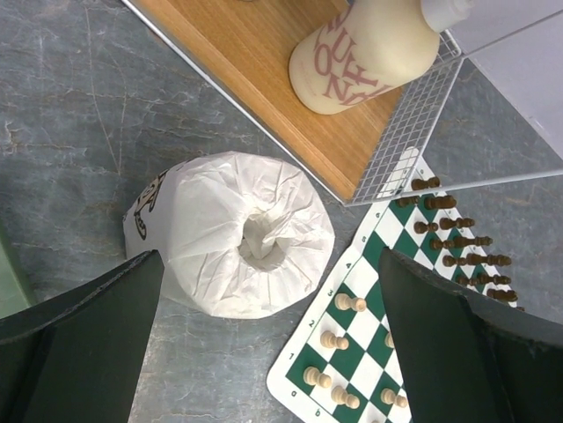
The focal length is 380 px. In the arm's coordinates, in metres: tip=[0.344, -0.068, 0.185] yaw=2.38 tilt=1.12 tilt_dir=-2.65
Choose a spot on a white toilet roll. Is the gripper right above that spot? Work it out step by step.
White toilet roll: at (230, 216)
Where the gripper would land: (205, 262)
Offset right in the picture: about 0.014 m
Offset up in the picture: about 0.026 m
Picture right, in the arm's axes = (cos(yaw), sin(yaw)) = (cos(2.38), sin(2.38)) = (-0.724, 0.690)
Picture up, in the arm's axes = (-sin(yaw), cos(yaw)) = (-0.690, -0.724)
Move = offset right * picture right + offset up * picture up = 0.014 * (-0.724, 0.690) + 0.026 * (-0.690, -0.724) = (-0.028, -0.009) m
Goal = tip + move = (0.344, -0.068) + (-0.028, -0.009) = (0.316, -0.077) m
Distance to move = sqrt((-0.028)^2 + (-0.009)^2) = 0.029 m
Lined up (within 0.02 m)? 0.029 >= 0.02, so no
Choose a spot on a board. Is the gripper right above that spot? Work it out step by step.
Board: at (362, 369)
Where the gripper would land: (205, 262)
Offset right in the picture: about 0.229 m
Offset up in the picture: about -0.110 m
Picture right, in the arm's axes = (cos(yaw), sin(yaw)) = (cos(2.38), sin(2.38)) = (-0.724, 0.690)
Picture up, in the arm's axes = (-sin(yaw), cos(yaw)) = (-0.690, -0.724)
Move = offset right * picture right + offset up * picture up = 0.229 * (-0.724, 0.690) + (-0.110) * (-0.690, -0.724) = (-0.090, 0.238) m
Goal = tip + move = (0.344, -0.068) + (-0.090, 0.238) = (0.254, 0.170) m
Distance to move = sqrt((-0.090)^2 + 0.238^2) = 0.254 m
Lined up (within 0.02 m)? 0.254 >= 0.02, so no
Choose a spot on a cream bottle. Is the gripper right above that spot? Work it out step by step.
Cream bottle: at (370, 50)
Where the gripper would land: (205, 262)
Offset right in the picture: about 0.123 m
Offset up in the picture: about 0.158 m
Picture right, in the arm's axes = (cos(yaw), sin(yaw)) = (cos(2.38), sin(2.38)) = (-0.724, 0.690)
Picture up, in the arm's axes = (-sin(yaw), cos(yaw)) = (-0.690, -0.724)
Move = offset right * picture right + offset up * picture up = 0.123 * (-0.724, 0.690) + 0.158 * (-0.690, -0.724) = (-0.198, -0.030) m
Goal = tip + move = (0.344, -0.068) + (-0.198, -0.030) = (0.146, -0.098) m
Distance to move = sqrt((-0.198)^2 + (-0.030)^2) = 0.200 m
Lined up (within 0.02 m)? 0.200 >= 0.02, so no
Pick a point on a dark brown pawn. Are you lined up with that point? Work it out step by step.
Dark brown pawn: at (445, 202)
Where the gripper would land: (205, 262)
Offset right in the picture: about 0.341 m
Offset up in the picture: about 0.075 m
Picture right, in the arm's axes = (cos(yaw), sin(yaw)) = (cos(2.38), sin(2.38)) = (-0.724, 0.690)
Picture up, in the arm's axes = (-sin(yaw), cos(yaw)) = (-0.690, -0.724)
Move = offset right * picture right + offset up * picture up = 0.341 * (-0.724, 0.690) + 0.075 * (-0.690, -0.724) = (-0.299, 0.181) m
Goal = tip + move = (0.344, -0.068) + (-0.299, 0.181) = (0.045, 0.113) m
Distance to move = sqrt((-0.299)^2 + 0.181^2) = 0.350 m
Lined up (within 0.02 m)? 0.350 >= 0.02, so no
